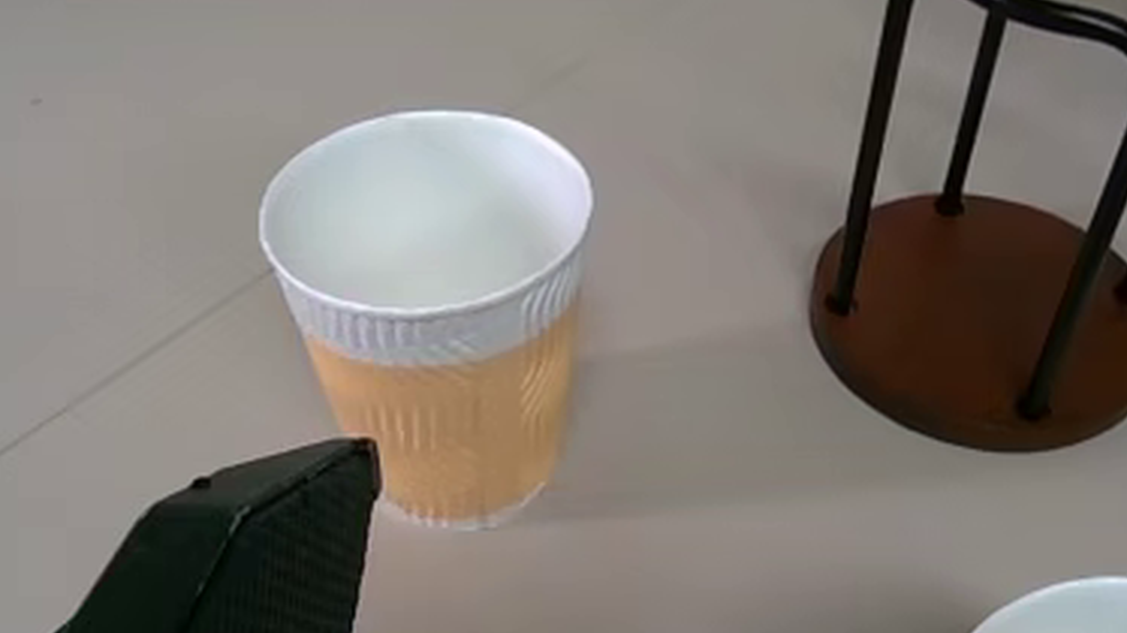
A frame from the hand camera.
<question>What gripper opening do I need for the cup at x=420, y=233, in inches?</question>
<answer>Probably around 2.5 in.</answer>
